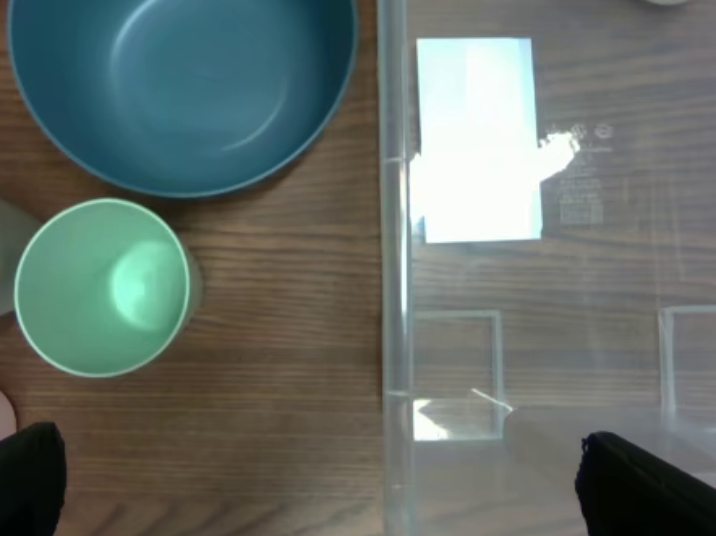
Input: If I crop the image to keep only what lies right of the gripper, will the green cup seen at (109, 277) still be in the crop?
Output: No
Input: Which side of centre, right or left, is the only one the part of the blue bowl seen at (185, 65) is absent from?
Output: Right
